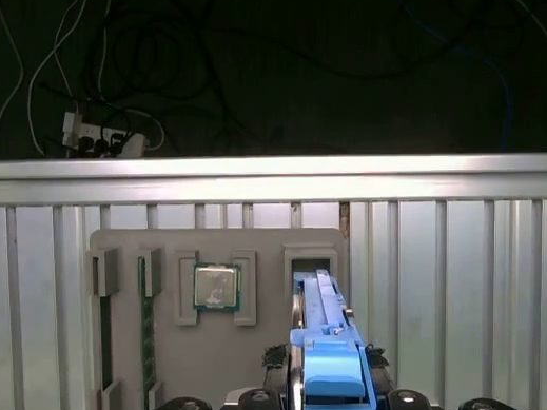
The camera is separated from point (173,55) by 1163 millimetres.
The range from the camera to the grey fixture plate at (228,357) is 339 millimetres.
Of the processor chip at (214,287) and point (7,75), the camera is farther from point (7,75).
